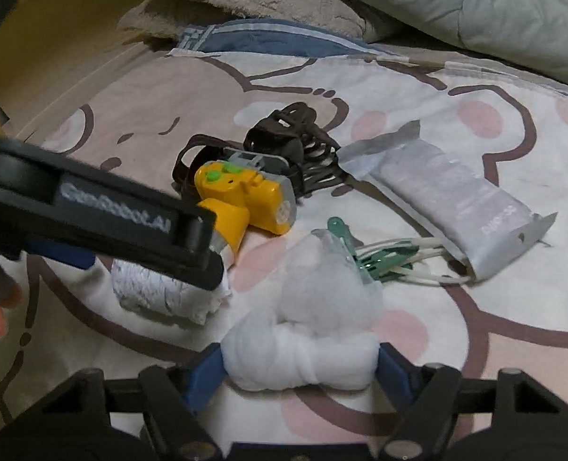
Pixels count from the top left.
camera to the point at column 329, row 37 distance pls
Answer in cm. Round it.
44 cm

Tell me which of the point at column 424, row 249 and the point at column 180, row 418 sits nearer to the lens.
The point at column 180, row 418

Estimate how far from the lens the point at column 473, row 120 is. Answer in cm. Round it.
27 cm

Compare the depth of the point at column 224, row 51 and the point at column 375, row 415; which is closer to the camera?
The point at column 375, row 415

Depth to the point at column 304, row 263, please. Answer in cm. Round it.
14 cm

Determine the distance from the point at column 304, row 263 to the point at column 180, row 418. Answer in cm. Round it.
9 cm

